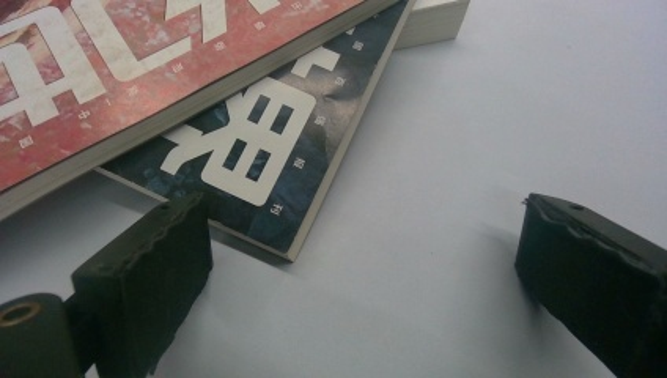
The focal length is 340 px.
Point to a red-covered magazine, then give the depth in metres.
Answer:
(142, 63), 0.095 metres

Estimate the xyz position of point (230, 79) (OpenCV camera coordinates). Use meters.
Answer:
(-0.029, -0.031, 0.096)

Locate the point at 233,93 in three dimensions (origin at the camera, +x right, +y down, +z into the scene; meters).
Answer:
(-0.029, -0.028, 0.100)

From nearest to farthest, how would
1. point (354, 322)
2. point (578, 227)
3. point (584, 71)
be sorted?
point (578, 227) < point (354, 322) < point (584, 71)

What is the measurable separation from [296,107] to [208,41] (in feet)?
0.10

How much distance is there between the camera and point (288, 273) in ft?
0.32

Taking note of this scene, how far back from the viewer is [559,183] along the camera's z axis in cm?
11.1

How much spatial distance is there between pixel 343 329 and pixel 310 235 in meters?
0.03

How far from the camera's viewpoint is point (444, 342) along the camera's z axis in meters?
0.09

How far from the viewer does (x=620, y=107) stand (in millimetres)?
125

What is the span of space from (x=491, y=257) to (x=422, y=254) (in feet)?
0.07

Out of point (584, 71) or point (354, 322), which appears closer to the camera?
point (354, 322)

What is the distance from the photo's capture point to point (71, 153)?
0.08 m

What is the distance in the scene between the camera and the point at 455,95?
128 millimetres

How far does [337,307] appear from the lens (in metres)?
0.09

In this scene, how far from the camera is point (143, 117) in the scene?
0.09 meters

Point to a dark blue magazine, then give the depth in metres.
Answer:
(268, 142), 0.097 metres

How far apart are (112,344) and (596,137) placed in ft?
0.49

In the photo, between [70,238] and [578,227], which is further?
[70,238]
